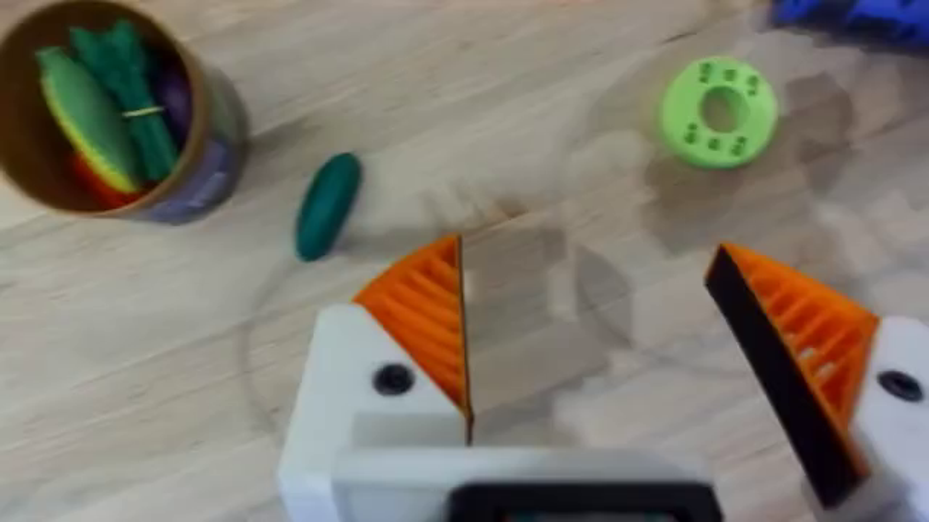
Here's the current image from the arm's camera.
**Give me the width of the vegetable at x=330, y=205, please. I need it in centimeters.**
Just about 3.6 cm.

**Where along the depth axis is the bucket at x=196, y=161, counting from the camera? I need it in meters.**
It's roughly 0.364 m from the lens.

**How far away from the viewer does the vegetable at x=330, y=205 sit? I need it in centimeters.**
40.6 cm, roughly.

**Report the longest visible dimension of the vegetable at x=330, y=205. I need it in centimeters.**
About 9.1 cm, I think.

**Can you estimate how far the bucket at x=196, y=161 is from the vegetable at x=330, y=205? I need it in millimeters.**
Just about 95 mm.

